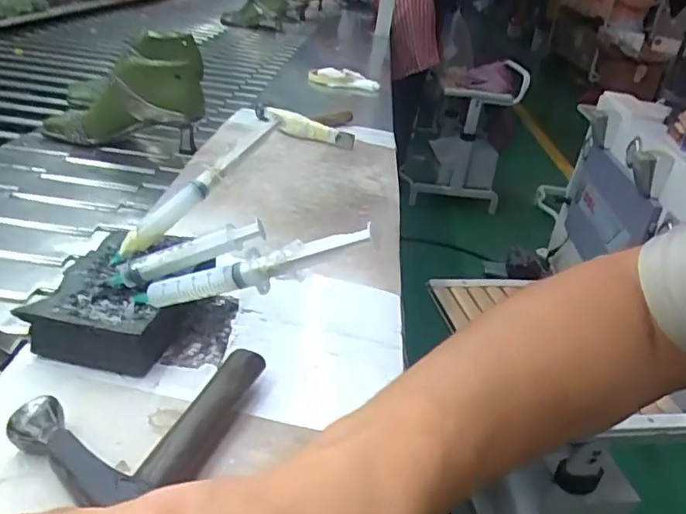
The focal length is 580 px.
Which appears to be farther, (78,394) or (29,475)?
(78,394)

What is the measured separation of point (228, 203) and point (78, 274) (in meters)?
0.21

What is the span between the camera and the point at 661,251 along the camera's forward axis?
325 mm

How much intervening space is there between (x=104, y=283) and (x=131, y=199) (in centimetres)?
34.5

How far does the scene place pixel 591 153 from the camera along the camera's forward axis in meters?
1.78

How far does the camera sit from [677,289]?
0.990 feet

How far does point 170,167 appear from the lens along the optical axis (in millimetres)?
812

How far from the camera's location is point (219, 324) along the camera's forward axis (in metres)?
0.42

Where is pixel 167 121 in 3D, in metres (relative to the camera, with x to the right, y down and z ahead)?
(-0.255, -0.197, 0.840)

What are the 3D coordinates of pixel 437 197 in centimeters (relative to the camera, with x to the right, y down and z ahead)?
(41.0, -25.9, 249.5)

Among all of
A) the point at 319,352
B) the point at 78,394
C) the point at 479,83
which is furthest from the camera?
the point at 479,83

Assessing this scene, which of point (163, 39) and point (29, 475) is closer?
point (29, 475)

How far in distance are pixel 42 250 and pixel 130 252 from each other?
0.687 ft

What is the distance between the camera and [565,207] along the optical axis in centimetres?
188.8

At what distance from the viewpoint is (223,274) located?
0.34 metres

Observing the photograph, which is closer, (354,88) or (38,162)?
(38,162)

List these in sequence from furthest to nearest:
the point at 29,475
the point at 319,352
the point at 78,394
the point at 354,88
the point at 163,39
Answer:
the point at 354,88
the point at 163,39
the point at 319,352
the point at 78,394
the point at 29,475

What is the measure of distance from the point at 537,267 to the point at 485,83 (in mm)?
943

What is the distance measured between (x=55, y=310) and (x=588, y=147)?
176.1cm

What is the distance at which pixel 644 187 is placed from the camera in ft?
4.63

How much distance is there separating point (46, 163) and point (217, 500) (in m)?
0.72

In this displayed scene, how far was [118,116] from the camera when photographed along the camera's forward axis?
86.0 cm

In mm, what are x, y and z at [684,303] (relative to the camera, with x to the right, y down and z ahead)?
(176, 24, 297)
